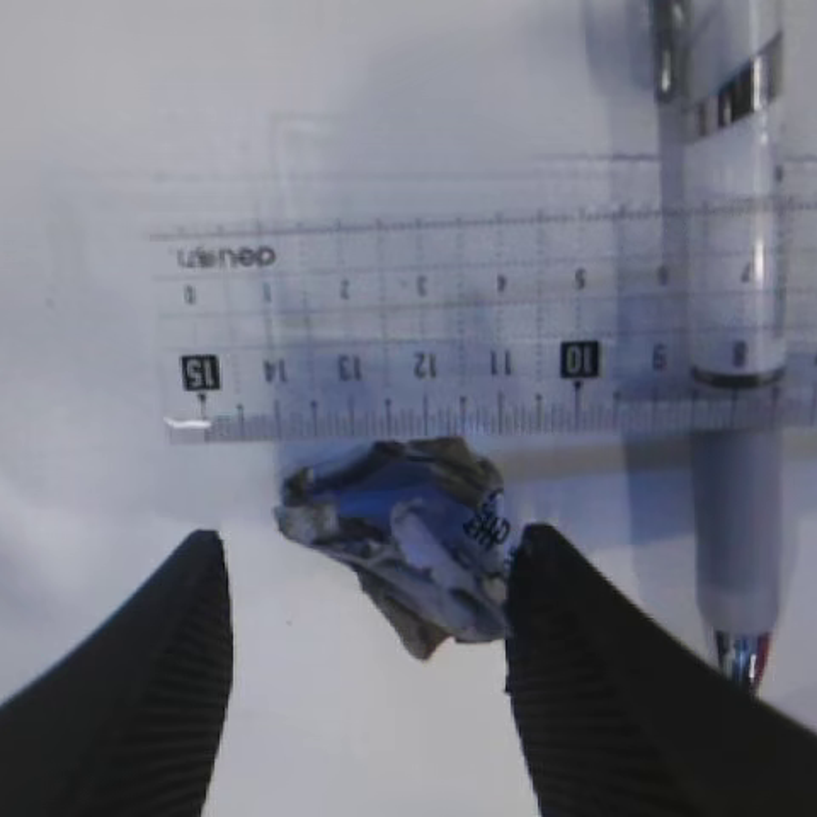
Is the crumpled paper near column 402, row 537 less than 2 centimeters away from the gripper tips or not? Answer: yes
